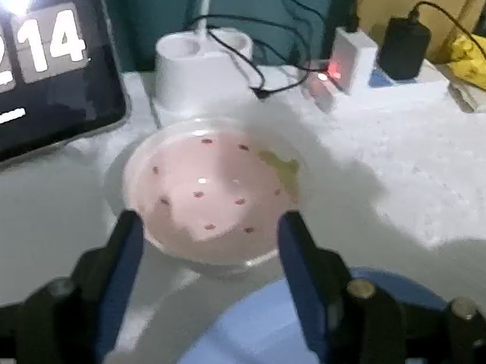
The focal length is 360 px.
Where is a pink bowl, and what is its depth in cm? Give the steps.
Location: (210, 188)
Edges: (190, 260), (232, 121)
Apparent size = √((232 − 190)² + (260 − 121)²) = 145 px
Physical size ≈ 10.4 cm
Depth = focal length × physical size / apparent size = 360 × 10.4 / 145 = 25.8 cm
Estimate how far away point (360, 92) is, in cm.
34.3
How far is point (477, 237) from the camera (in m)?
0.235
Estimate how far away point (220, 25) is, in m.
0.348
